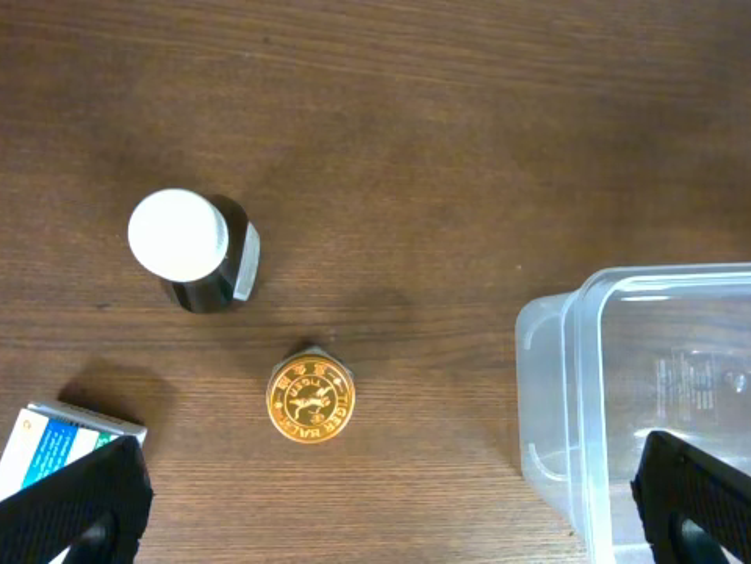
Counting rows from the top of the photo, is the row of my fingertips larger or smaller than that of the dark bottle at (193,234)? larger
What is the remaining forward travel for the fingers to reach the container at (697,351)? 198 millimeters
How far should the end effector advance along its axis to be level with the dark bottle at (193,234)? 87 millimeters
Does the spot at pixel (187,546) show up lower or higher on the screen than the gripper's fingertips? lower
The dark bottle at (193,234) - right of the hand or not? nope
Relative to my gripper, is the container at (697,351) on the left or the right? right
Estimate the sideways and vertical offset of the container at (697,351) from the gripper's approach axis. right: 190 millimeters, down: 107 millimeters
